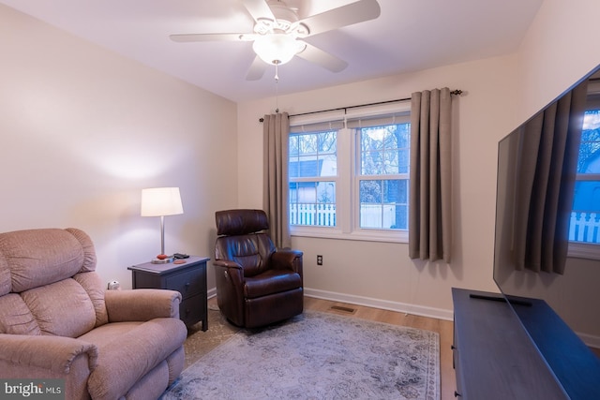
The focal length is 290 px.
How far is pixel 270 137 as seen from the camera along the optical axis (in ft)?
11.8

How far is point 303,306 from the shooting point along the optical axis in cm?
298

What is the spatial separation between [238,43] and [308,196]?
1897 millimetres

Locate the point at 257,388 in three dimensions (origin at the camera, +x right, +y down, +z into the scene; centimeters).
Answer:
(-27, 121, 186)

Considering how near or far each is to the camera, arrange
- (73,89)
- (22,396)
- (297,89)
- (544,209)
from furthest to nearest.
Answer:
(297,89)
(73,89)
(22,396)
(544,209)

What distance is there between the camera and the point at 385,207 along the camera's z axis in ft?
10.6

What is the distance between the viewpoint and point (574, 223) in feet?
2.71

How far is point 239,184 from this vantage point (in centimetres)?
402

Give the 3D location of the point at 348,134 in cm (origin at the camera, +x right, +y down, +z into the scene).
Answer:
(55, -75, 331)

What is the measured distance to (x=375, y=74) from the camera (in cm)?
302

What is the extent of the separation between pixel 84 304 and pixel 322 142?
2735 millimetres

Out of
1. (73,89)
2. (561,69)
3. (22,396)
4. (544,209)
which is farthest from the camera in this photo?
(73,89)

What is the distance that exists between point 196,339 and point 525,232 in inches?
97.7

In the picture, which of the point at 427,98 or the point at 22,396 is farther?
the point at 427,98

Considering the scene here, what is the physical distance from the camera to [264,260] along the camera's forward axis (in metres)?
3.20

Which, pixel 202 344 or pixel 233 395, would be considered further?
pixel 202 344

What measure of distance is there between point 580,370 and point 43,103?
3.14 m

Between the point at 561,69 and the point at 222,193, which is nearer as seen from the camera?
the point at 561,69

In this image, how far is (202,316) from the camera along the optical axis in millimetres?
2645

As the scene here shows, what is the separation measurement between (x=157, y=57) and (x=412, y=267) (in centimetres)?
319

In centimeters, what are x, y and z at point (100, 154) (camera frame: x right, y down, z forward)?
(-166, -38, 242)

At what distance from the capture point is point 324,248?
3.49 m

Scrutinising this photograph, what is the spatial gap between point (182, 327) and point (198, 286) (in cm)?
81
